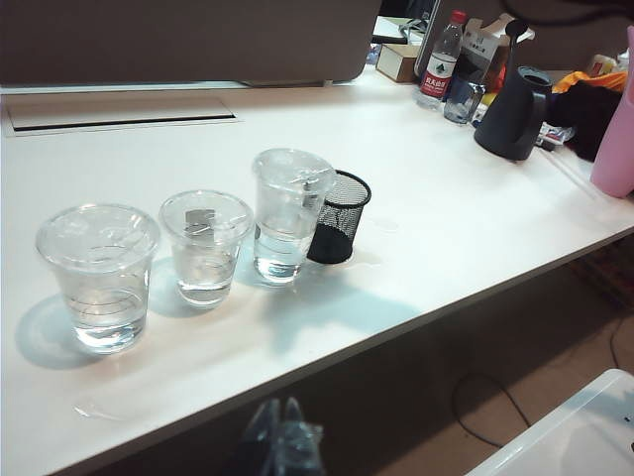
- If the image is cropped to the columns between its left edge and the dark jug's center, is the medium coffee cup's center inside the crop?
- yes
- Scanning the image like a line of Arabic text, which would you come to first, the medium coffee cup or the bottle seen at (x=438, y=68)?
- the bottle
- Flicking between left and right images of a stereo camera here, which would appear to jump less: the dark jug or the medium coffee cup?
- the dark jug
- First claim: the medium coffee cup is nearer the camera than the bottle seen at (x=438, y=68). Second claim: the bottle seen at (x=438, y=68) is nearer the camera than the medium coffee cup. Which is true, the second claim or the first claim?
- the first claim
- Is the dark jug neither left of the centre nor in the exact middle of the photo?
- yes
